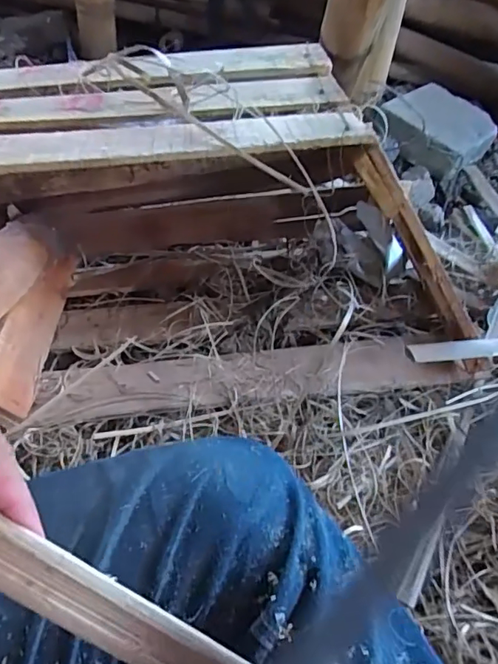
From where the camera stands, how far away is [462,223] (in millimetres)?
902

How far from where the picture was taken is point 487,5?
1.224 meters

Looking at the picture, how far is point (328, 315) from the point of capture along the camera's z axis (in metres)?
0.728

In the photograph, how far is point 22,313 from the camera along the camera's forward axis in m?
0.657

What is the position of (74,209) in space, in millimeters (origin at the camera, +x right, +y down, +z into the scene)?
(-266, -187, 782)

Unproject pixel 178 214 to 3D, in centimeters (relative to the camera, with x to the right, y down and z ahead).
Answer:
(-11.1, -18.5, 80.6)

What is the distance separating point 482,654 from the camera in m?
0.487

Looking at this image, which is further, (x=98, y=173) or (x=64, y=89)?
(x=98, y=173)

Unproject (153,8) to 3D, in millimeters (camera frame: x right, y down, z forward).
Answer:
(-238, -805, 1276)

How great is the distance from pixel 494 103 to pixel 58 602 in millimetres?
1409

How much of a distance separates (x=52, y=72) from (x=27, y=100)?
0.268 feet

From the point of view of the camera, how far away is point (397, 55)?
1244mm

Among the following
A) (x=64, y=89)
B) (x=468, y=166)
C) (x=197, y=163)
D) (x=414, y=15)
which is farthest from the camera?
(x=414, y=15)

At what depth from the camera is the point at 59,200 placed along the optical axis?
76.9 centimetres

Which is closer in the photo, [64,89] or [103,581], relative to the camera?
[103,581]

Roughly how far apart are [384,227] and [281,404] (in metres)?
0.330

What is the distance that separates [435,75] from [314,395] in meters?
1.015

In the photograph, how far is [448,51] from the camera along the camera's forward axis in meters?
1.232

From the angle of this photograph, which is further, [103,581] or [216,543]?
[216,543]

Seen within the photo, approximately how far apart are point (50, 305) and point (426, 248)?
50.1cm

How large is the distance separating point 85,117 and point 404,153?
0.752 meters

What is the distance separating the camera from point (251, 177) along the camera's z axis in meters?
0.772

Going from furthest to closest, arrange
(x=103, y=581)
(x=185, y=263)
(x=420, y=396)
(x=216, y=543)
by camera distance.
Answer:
1. (x=185, y=263)
2. (x=420, y=396)
3. (x=216, y=543)
4. (x=103, y=581)
